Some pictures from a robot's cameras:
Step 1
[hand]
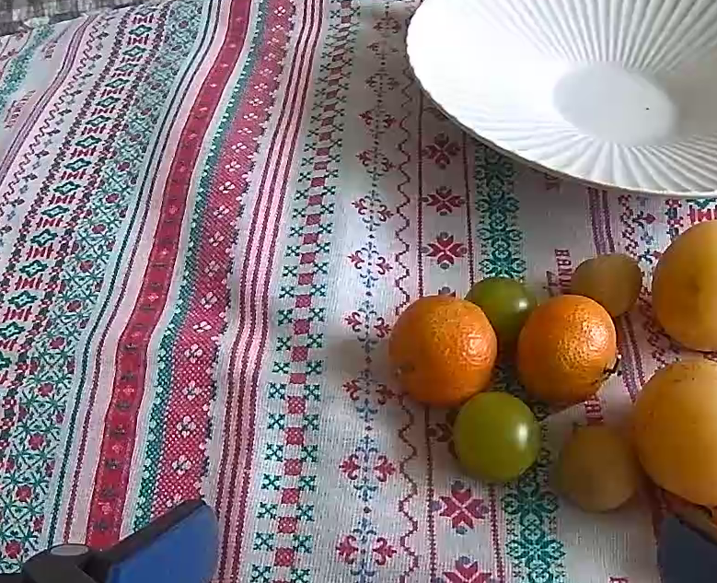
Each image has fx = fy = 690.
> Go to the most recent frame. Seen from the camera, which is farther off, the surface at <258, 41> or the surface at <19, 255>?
The surface at <258, 41>
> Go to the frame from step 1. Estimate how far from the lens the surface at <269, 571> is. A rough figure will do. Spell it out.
Twenty centimetres
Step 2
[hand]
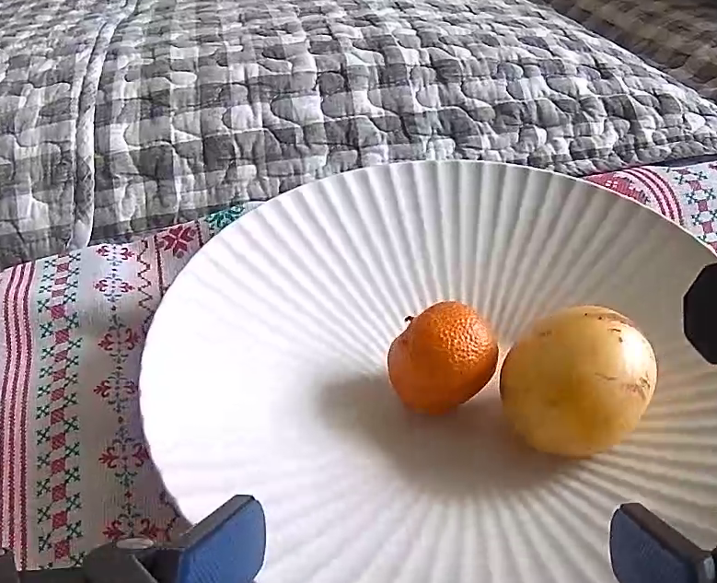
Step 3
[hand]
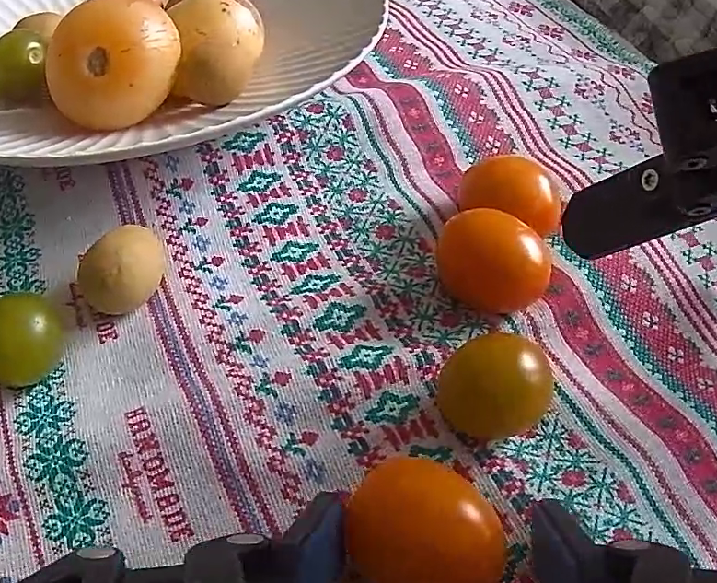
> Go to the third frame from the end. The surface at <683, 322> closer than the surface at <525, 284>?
Yes
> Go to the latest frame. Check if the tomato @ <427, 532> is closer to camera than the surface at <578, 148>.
Yes
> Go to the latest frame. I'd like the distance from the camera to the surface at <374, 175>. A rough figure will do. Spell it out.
Twenty-five centimetres
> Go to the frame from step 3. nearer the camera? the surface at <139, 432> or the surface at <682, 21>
The surface at <139, 432>
